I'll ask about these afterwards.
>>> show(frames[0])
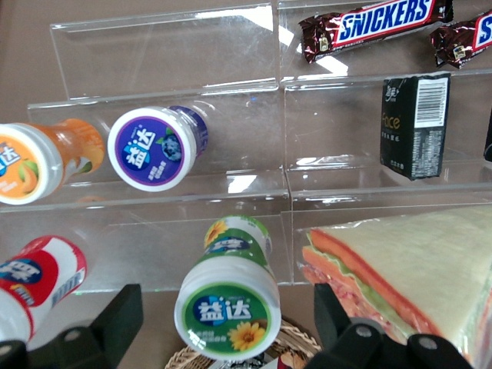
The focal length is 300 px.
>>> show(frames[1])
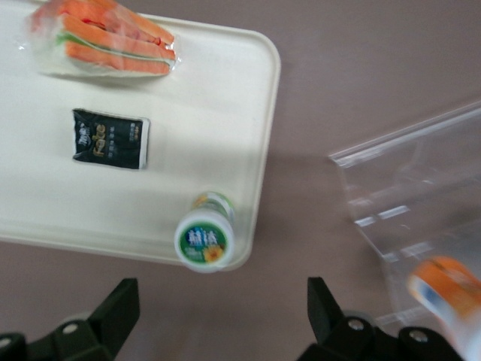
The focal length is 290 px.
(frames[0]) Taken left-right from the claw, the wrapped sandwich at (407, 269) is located 9.5 centimeters right.
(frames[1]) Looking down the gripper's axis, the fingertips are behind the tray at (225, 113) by 17.9 centimeters.
